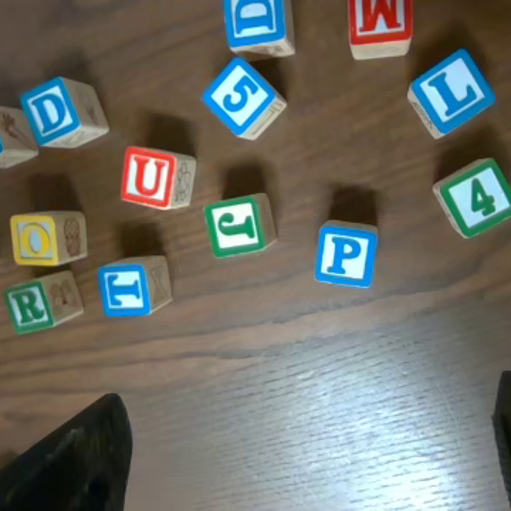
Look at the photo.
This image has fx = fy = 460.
**How far is the red-faced cube @ <158, 171> from where the picture was taken?**
~25.3 centimetres

**Which of the blue cube @ <452, 94> and the yellow-faced cube @ <48, 233> sits nearer to my fingertips?**
The blue cube

**Operator question: how far should I jog the arm left/right and up/down to center on the red-faced cube @ <158, 171>?**
Left by 7.8 centimetres, then up by 0.7 centimetres

